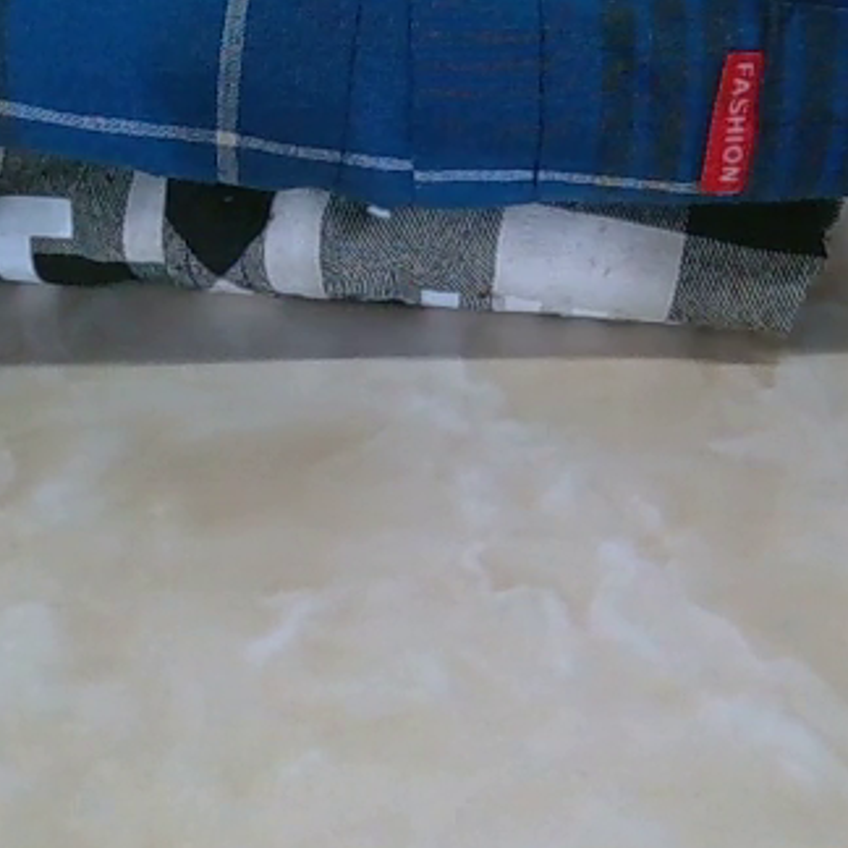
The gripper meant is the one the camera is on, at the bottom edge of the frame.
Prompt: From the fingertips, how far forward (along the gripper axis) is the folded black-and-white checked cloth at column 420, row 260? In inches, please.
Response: 6.0in

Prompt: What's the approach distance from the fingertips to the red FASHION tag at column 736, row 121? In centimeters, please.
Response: 12.2cm

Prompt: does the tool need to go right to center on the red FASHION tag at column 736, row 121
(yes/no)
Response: Yes

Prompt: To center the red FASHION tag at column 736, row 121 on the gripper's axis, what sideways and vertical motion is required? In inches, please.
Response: Right by 1.9in, up by 1.8in

